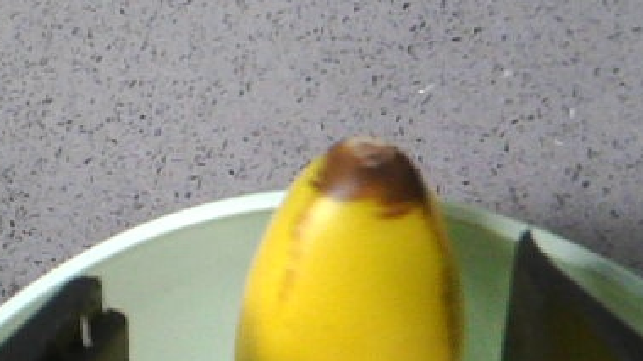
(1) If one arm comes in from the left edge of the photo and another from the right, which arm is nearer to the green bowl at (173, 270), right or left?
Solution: Left
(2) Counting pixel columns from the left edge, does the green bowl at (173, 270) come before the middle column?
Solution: Yes
